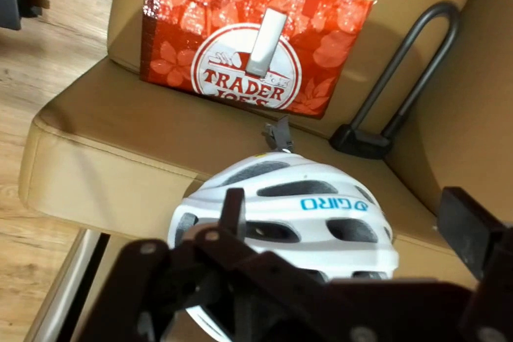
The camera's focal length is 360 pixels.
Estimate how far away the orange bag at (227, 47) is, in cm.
51.0
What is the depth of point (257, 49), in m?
0.508
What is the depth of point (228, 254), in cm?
10.6
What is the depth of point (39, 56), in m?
0.920
